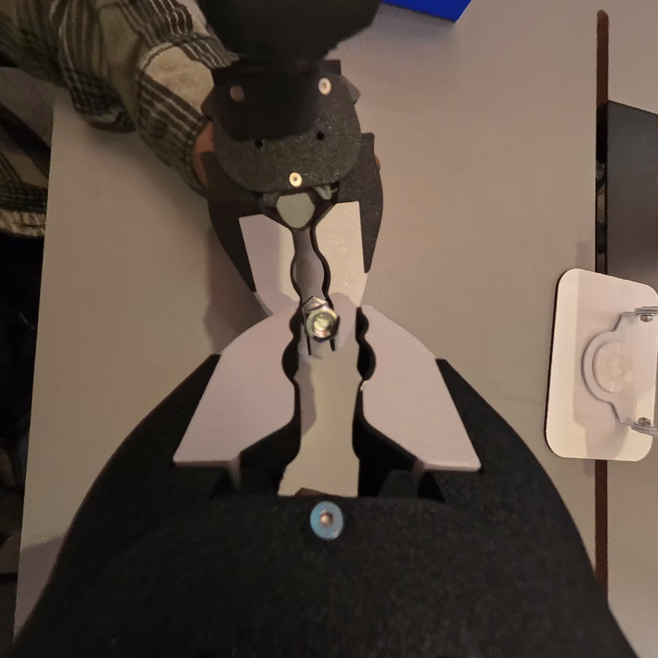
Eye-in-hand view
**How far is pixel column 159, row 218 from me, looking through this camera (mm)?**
243 mm

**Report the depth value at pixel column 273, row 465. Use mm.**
75 mm

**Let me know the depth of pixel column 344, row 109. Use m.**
0.134 m

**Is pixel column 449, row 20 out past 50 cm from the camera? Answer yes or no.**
No

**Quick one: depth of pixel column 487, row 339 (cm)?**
31.2 cm

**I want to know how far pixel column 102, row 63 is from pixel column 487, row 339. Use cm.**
39.9 cm

